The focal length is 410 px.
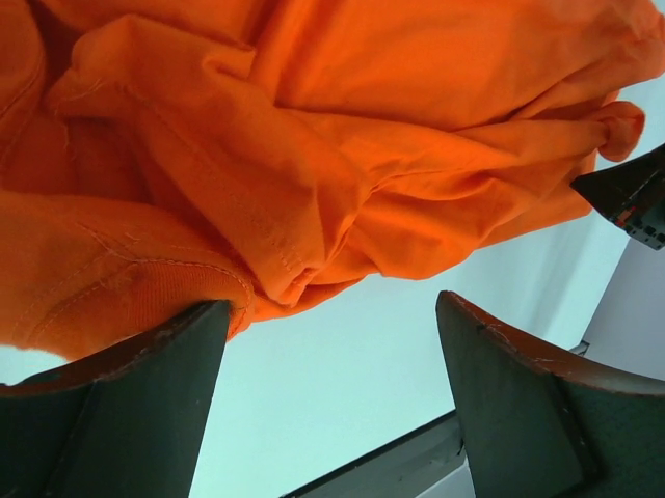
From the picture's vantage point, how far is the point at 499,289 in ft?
1.398

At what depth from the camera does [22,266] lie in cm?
11.3

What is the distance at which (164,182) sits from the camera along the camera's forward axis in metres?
0.148

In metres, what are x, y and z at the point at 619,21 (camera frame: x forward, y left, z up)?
(0.339, -0.244, 0.194)

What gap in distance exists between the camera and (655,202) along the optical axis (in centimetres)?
32.0

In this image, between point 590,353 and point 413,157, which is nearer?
point 413,157

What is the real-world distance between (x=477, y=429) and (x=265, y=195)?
0.101 m

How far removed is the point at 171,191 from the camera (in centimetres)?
14.8

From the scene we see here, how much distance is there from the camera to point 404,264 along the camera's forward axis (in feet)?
0.817

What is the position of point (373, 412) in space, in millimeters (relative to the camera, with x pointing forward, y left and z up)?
(361, -38, -145)

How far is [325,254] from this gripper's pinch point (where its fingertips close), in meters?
0.037

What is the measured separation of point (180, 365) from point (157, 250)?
0.125 ft

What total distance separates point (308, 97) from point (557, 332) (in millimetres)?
598

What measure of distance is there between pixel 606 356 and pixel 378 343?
0.657 meters

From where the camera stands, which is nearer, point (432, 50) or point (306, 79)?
point (306, 79)

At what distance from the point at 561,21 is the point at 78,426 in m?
0.366

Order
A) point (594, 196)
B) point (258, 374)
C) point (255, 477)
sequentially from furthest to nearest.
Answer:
point (594, 196) > point (255, 477) > point (258, 374)

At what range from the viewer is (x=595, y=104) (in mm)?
357

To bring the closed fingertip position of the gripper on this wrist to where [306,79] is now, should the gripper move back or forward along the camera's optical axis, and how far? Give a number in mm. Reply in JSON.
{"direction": "forward", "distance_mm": 38}

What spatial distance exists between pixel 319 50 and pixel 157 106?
8.3 centimetres

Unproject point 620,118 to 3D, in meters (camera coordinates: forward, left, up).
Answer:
(0.349, -0.253, 0.115)

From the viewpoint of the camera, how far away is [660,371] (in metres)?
0.691

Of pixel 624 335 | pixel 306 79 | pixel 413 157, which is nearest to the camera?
pixel 306 79

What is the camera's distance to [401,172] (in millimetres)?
228

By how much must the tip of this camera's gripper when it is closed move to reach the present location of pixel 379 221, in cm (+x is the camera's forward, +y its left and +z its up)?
(8.8, -3.0, 3.5)

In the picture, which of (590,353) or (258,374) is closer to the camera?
(258,374)

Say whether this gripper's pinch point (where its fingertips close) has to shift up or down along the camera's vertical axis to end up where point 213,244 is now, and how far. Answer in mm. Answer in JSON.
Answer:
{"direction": "up", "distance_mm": 20}
